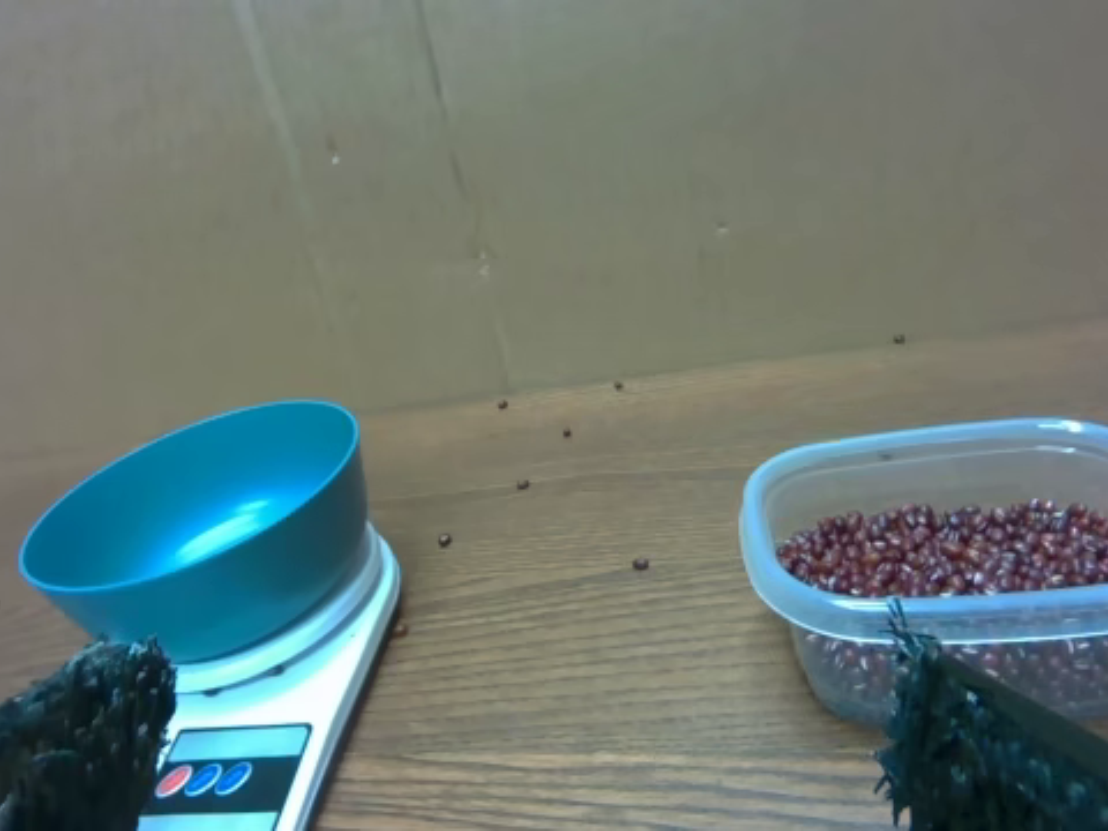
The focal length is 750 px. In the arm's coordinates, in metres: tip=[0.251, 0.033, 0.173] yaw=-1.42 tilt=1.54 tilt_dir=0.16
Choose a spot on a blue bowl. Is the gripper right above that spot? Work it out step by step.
Blue bowl: pixel (250, 499)
Where the gripper would land: below the picture
Offset right in the picture ≈ -0.210 m
Offset up in the picture ≈ 0.314 m
Picture right, in the arm's axes = (cos(yaw), sin(yaw)) = (cos(-1.42), sin(-1.42)) = (0.150, -0.989)
Picture up, in the arm's axes = (-sin(yaw), cos(yaw)) = (0.989, 0.150)
Move = offset right · picture right + offset up · picture up = -0.210 · (0.150, -0.989) + 0.314 · (0.989, 0.150) = (0.279, 0.255) m
Target = tip + move = (0.251, 0.033) + (0.279, 0.255) = (0.530, 0.288) m
Length of the move = √(0.279² + 0.255²) = 0.378 m
Lined up (within 0.02 m)? 0.378 ≥ 0.02, so no
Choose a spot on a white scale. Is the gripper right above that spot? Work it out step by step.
White scale: pixel (264, 700)
Where the gripper would land: below the picture
Offset right in the picture ≈ -0.164 m
Offset up in the picture ≈ 0.177 m
Picture right, in the arm's axes = (cos(yaw), sin(yaw)) = (cos(-1.42), sin(-1.42)) = (0.150, -0.989)
Picture up, in the arm's axes = (-sin(yaw), cos(yaw)) = (0.989, 0.150)
Move = offset right · picture right + offset up · picture up = -0.164 · (0.150, -0.989) + 0.177 · (0.989, 0.150) = (0.150, 0.189) m
Target = tip + move = (0.251, 0.033) + (0.150, 0.189) = (0.401, 0.222) m
Length of the move = √(0.150² + 0.189²) = 0.241 m
Lined up (within 0.02 m)? 0.241 ≥ 0.02, so no
